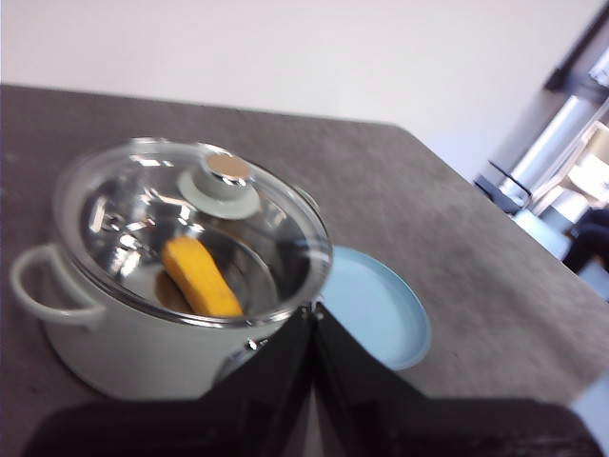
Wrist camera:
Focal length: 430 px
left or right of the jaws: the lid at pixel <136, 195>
left
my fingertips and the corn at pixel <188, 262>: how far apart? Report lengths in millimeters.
289 mm
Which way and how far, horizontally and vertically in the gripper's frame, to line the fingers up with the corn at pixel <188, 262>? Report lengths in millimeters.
113 mm to the left and 97 mm down
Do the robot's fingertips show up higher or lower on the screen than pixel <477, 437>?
higher
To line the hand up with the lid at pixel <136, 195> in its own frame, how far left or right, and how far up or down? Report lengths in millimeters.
166 mm to the left and 43 mm down
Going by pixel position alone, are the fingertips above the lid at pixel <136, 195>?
no
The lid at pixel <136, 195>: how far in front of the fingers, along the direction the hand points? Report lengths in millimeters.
282 mm
